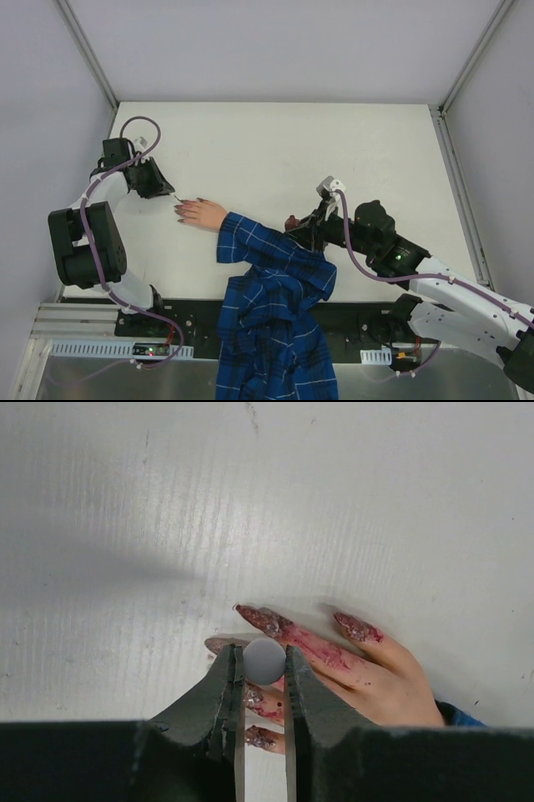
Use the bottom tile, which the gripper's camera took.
depth from camera for the point at (x=412, y=566)
Roughly is fine.
Answer: Around 25 cm.
Work out how far the point at (x=500, y=490) is from the camera's viewpoint. Roughly is fine.
Answer: 27 cm or so.
Can you estimate how far the point at (x=57, y=563) is from the round white cap at (x=264, y=661)? Roughly is fine.
Answer: approx 10 cm
What's the extra depth of the point at (x=481, y=476) beyond the round white cap at (x=264, y=661)? Roughly is fine.
Answer: That's about 13 cm.
Please give distance of the point at (x=205, y=535) from the point at (x=412, y=566). Roughly is fine.
Answer: 14 cm
Does the point at (x=57, y=563) appear closer to the camera than the point at (x=422, y=415) in this picture? Write 1 for yes and 0 for no.
Answer: 1
How far away does the point at (x=205, y=535) sit from the point where this was shot? Roughly is fine.
Answer: 18 cm or so.
I'd like to know the distance between the point at (x=290, y=480) and the point at (x=500, y=490). Roughly is fine.
Answer: Roughly 17 cm in a straight line.
